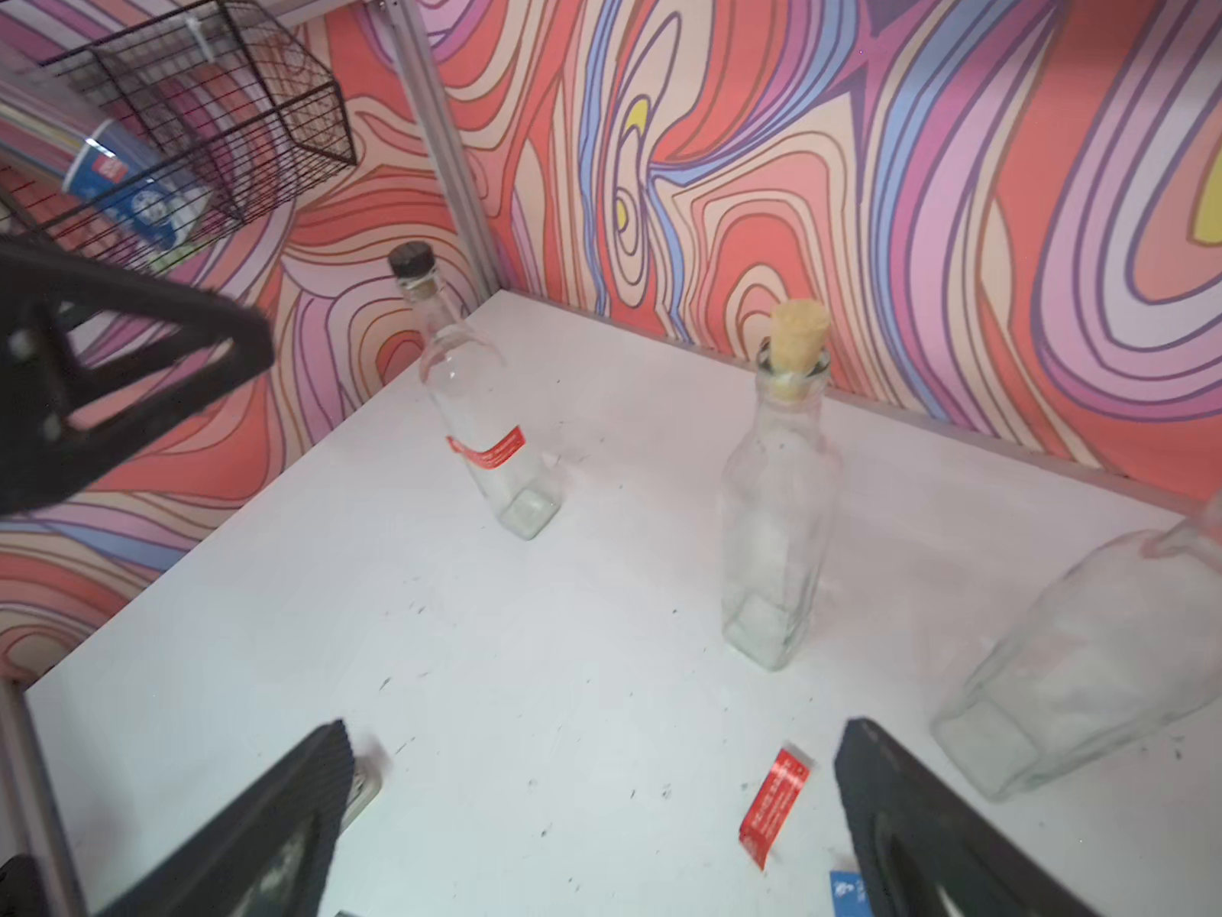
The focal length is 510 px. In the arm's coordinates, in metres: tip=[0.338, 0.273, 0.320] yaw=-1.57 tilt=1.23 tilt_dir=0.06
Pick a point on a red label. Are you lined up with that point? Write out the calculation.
Red label: pixel (783, 785)
Where the gripper would land if lowered vertically: (680, 916)
Error right in the image ≈ 0.076 m
Error up in the image ≈ 0.063 m
Image right, in the arm's axes = (cos(yaw), sin(yaw)) = (cos(-1.57), sin(-1.57)) = (0.001, -1.000)
Image up, in the arm's axes = (-sin(yaw), cos(yaw)) = (1.000, 0.001)
Move = error right × image right + error up × image up = 0.076 × (0.001, -1.000) + 0.063 × (1.000, 0.001) = (0.063, -0.076) m
Goal = tip + move = (0.338, 0.273) + (0.063, -0.076) = (0.401, 0.197) m
Distance to move = √(0.063² + (-0.076)²) = 0.099 m
Lined up (within 0.02 m)? 0.099 ≥ 0.02, so no
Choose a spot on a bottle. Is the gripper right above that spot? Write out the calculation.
Bottle: pixel (463, 367)
Where the gripper would land if lowered vertically: (680, 916)
Error right in the image ≈ -0.122 m
Error up in the image ≈ 0.277 m
Image right, in the arm's axes = (cos(yaw), sin(yaw)) = (cos(-1.57), sin(-1.57)) = (0.001, -1.000)
Image up, in the arm's axes = (-sin(yaw), cos(yaw)) = (1.000, 0.001)
Move = error right × image right + error up × image up = -0.122 × (0.001, -1.000) + 0.277 × (1.000, 0.001) = (0.277, 0.122) m
Goal = tip + move = (0.338, 0.273) + (0.277, 0.122) = (0.615, 0.395) m
Distance to move = √(0.277² + 0.122²) = 0.303 m
Lined up (within 0.02 m)? 0.303 ≥ 0.02, so no
